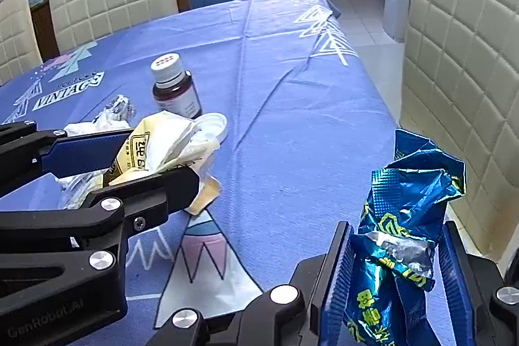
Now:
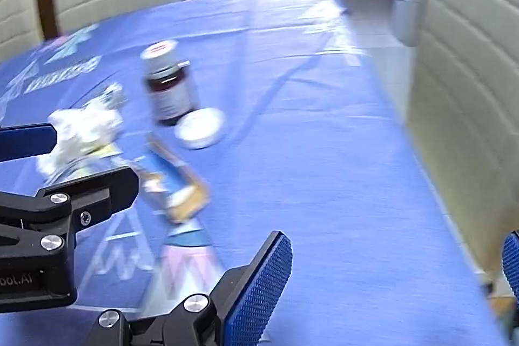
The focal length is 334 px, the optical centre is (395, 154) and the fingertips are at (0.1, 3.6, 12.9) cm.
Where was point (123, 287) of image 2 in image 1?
[147, 277]
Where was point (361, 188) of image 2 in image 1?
[357, 175]
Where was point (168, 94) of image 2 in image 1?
[174, 102]
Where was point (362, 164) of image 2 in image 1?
[360, 154]
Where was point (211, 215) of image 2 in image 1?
[220, 207]
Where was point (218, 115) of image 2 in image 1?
[221, 119]
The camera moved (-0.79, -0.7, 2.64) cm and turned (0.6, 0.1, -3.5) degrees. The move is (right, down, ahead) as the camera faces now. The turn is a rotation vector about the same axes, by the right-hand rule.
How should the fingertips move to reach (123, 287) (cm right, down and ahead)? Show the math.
Match in image 1: (147, 277)
Lens distortion: too large to triangulate
Depth by eye ≈ 14.9 cm
Right of the camera ≈ -17.7 cm
Down from the camera ≈ 8.7 cm
Offset = (right, down, depth) - fingertips = (-17.7, 8.7, 14.9) - (0.1, 3.6, 12.9) = (-17.8, 5.1, 2.0) cm
Would closing now pinch that exact spot? no
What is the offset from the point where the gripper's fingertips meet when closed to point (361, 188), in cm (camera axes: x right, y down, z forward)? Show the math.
Match in image 1: (357, 175)
Lens distortion: small
With the camera's turn undone = (357, 175) rotated by (-0.6, -0.1, 3.5) degrees = (355, 176)
Parallax in y = 176 - 188 = -12 px
Pixels from centre = 176 - 154 = 22 px
Depth = (focal length · move down - pixels from centre · move ahead) / parallax = (334 · (-0.7) - 22 · 2.64) / (-12) = (-233.8 - 58.08) / (-12) = -291.88 / (-12) = 24.3 cm
Right of the camera = (x - centre x) · depth / focal length = (361 - 395) · 24.3 / 334 = -2.5 cm
Down from the camera = (y - centre y) · depth / focal length = (188 - 154) · 24.3 / 334 = 2.5 cm
Offset = (right, down, depth) - fingertips = (-2.5, 2.5, 24.3) - (0.1, 3.6, 12.9) = (-2.6, -1.1, 11.4) cm
Would closing now pinch that exact spot? no
